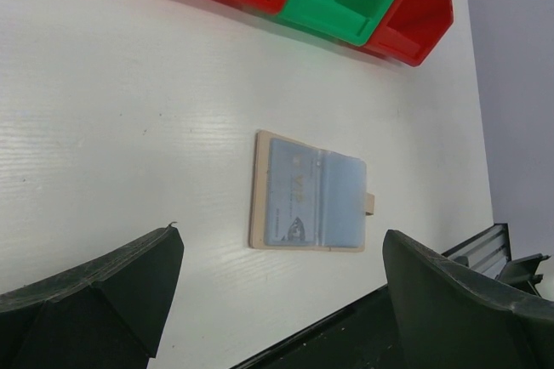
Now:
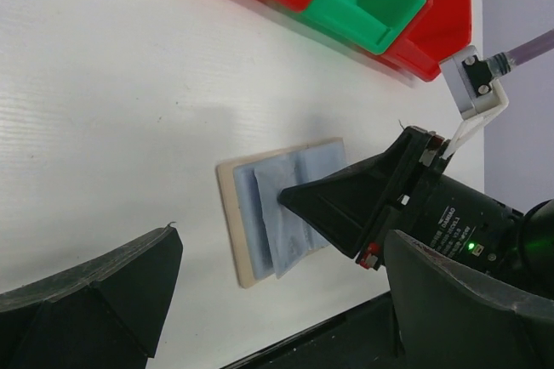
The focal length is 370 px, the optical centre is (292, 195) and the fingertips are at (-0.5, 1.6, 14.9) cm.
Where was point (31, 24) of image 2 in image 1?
[10, 55]
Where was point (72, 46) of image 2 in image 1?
[52, 71]
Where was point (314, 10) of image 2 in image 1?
[290, 11]
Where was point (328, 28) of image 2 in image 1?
[308, 26]
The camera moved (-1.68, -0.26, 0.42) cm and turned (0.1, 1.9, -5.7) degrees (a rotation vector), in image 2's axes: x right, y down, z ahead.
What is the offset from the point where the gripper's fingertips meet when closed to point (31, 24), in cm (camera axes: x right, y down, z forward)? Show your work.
Same point in image 1: (10, 55)
Lens distortion: small
Corrected for the turn = (10, 55) rotated by (-0.1, -1.9, 5.7) degrees = (6, 24)
Disparity in x = 6 - 31 = -25 px
Pixels from centre = 6 - 292 = -286 px
Depth = (focal length * move right - pixels from centre * move ahead) / disparity = (370 * (-1.68) - (-286) * 0.42) / (-25) = (-621.6 - (-120.12)) / (-25) = -501.48 / (-25) = 20.1 cm
Right of the camera ~ -14.4 cm
Down from the camera ~ -9.5 cm
From the fingertips = (right, down, depth) - fingertips = (-14.4, -9.5, 20.1) - (-0.5, 1.6, 14.9) = (-13.9, -11.1, 5.2) cm
Would the fingertips close on that exact spot? no
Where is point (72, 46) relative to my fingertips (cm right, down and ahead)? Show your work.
Same point in image 1: (52, 71)
Lens distortion: small
Corrected for the turn = (52, 71) rotated by (-0.1, -1.9, 5.7) degrees = (48, 45)
Disparity in x = 48 - 72 = -24 px
Pixels from centre = 48 - 292 = -244 px
Depth = (focal length * move right - pixels from centre * move ahead) / disparity = (370 * (-1.68) - (-244) * 0.42) / (-24) = (-621.6 - (-102.48)) / (-24) = -519.12 / (-24) = 21.6 cm
Right of the camera ~ -13.0 cm
Down from the camera ~ -8.9 cm
From the fingertips = (right, down, depth) - fingertips = (-13.0, -8.9, 21.6) - (-0.5, 1.6, 14.9) = (-12.5, -10.5, 6.7) cm
Would the fingertips close on that exact spot? no
